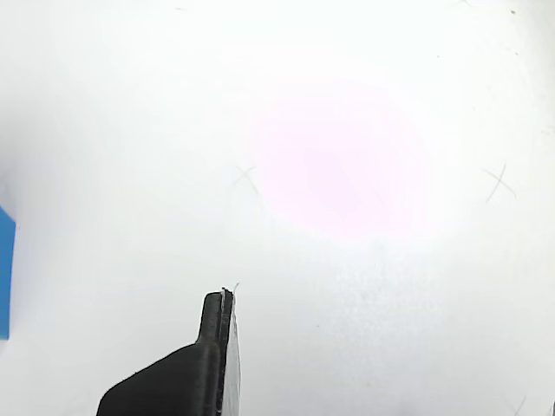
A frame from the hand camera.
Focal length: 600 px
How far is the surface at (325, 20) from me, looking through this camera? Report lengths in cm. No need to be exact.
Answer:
Maybe 27 centimetres.
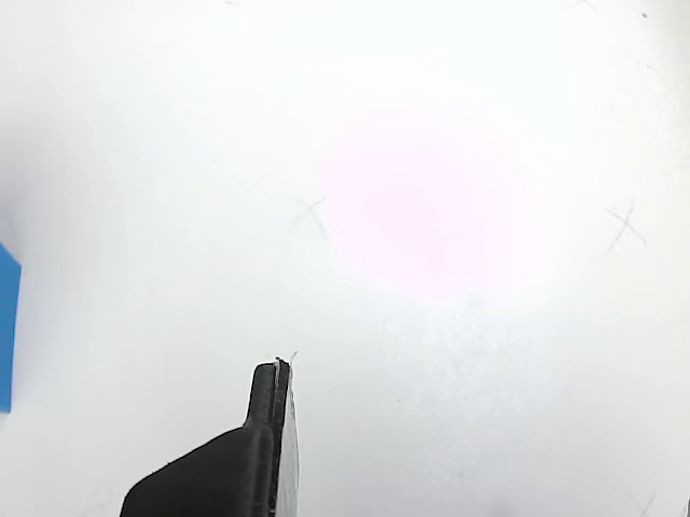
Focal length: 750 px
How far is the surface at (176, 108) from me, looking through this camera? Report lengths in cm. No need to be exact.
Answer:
Maybe 24 centimetres.
